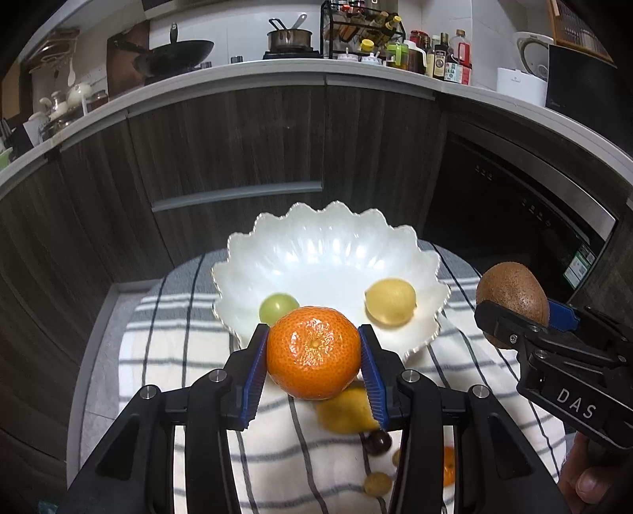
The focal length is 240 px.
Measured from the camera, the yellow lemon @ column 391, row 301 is 0.262 m away.
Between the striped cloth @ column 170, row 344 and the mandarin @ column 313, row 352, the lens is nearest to the mandarin.
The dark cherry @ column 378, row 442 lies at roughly 0.177 m from the camera.
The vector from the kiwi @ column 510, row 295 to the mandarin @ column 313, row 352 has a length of 0.123 m.
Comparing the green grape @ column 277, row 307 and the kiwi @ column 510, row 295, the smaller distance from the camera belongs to the kiwi.
